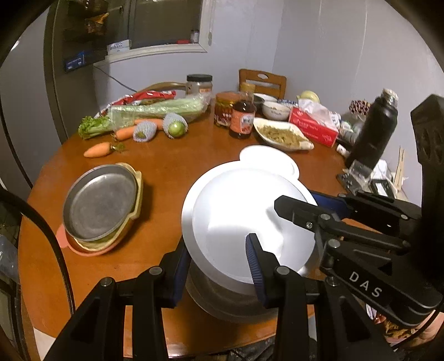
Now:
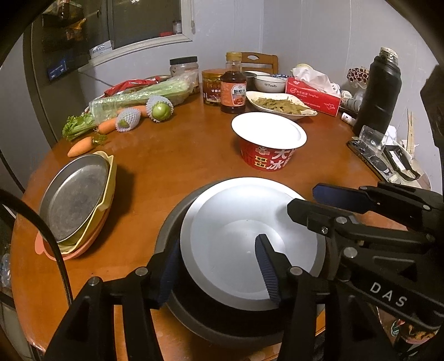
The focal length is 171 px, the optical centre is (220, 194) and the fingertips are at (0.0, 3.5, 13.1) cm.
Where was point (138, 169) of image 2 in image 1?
[157, 182]
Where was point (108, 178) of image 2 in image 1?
[138, 192]
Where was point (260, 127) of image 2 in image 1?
[262, 159]
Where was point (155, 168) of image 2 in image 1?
[172, 184]
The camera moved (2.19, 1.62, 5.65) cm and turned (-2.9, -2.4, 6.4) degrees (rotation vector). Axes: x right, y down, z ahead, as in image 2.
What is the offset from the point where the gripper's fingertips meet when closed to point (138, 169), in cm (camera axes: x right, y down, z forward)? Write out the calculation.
In image 1: (157, 182)
Lens distortion: too large to triangulate
Estimated depth ~ 24.5 cm
Right of the camera ~ -12.8 cm
Down from the camera ~ -3.9 cm
From the fingertips = (right, down, depth) - fingertips = (-12.8, -3.9, 24.5) - (0.0, 3.5, 13.1) = (-12.8, -7.4, 11.4) cm
Between the fingers? no
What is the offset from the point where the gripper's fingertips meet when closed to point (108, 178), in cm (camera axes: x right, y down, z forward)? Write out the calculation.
In image 1: (138, 192)
Lens distortion: too large to triangulate
Estimated depth ~ 16.0 cm
Right of the camera ~ -12.5 cm
Down from the camera ~ -1.8 cm
From the fingertips = (right, down, depth) - fingertips = (-12.5, -1.8, 16.0) - (0.0, 3.5, 13.1) = (-12.5, -5.3, 2.9) cm
Between the fingers? no
